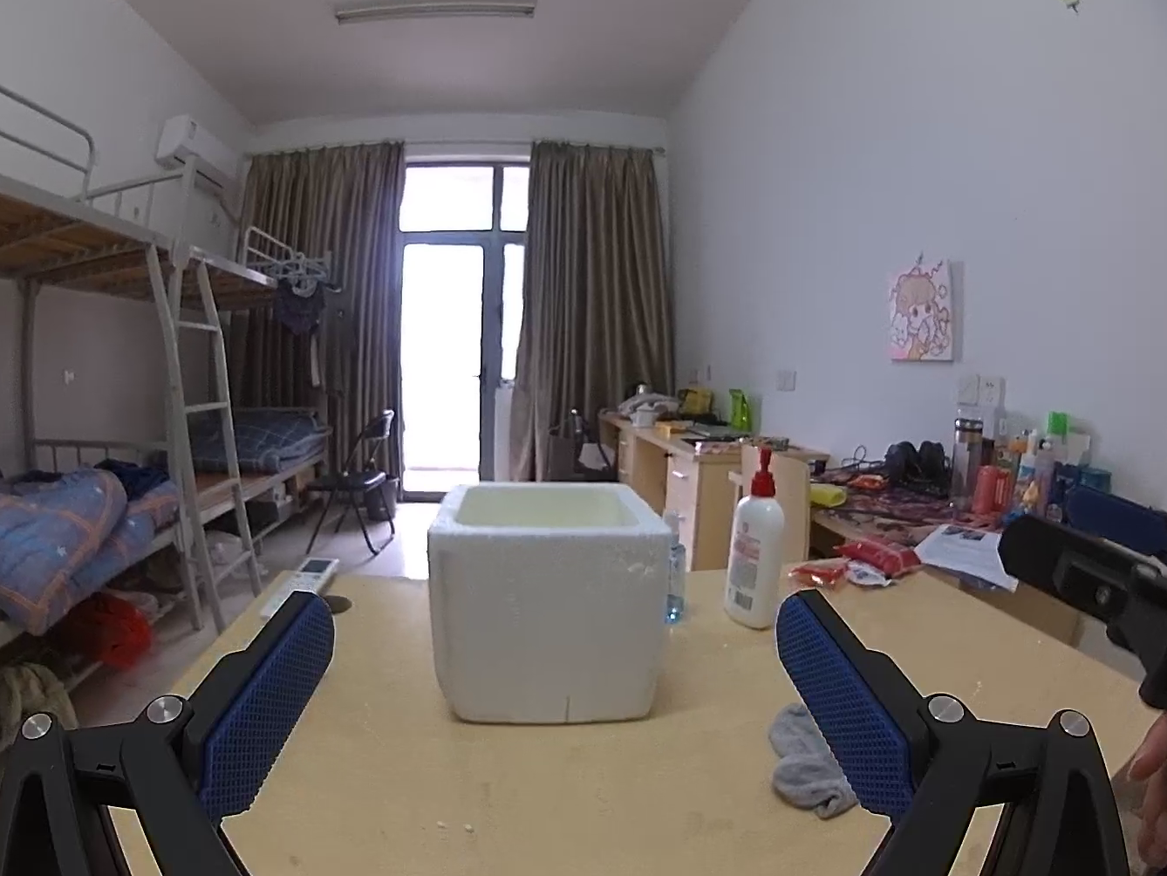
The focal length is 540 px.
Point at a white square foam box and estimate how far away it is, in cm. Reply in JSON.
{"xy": [547, 579], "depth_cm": 36.1}
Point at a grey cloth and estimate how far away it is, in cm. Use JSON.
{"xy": [808, 776], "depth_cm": 27.9}
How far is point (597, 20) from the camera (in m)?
2.479
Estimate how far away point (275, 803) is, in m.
0.253
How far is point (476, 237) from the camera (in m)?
3.810
